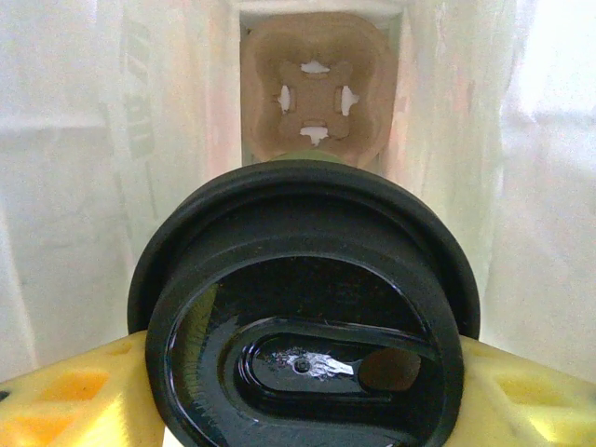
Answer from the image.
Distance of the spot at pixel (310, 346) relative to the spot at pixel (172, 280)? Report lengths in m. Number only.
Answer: 0.034
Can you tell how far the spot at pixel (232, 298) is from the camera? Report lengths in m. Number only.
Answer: 0.079
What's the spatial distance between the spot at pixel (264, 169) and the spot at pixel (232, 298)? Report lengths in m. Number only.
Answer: 0.029
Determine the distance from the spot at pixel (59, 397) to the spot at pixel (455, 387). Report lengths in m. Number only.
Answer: 0.080
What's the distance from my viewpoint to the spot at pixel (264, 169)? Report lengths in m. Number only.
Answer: 0.082
